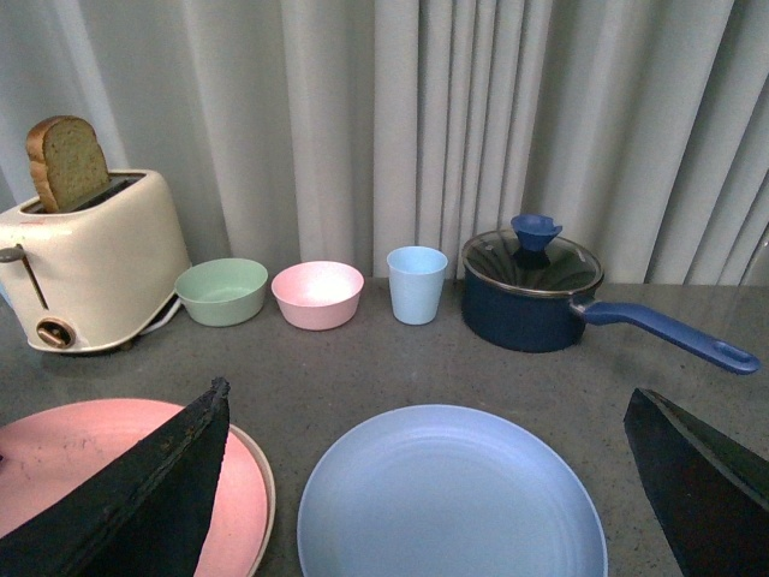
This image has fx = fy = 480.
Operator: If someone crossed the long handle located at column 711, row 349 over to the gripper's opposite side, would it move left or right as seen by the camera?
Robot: Left.
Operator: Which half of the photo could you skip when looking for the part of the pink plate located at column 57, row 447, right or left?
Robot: Right.
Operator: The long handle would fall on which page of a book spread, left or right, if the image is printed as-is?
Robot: Right.
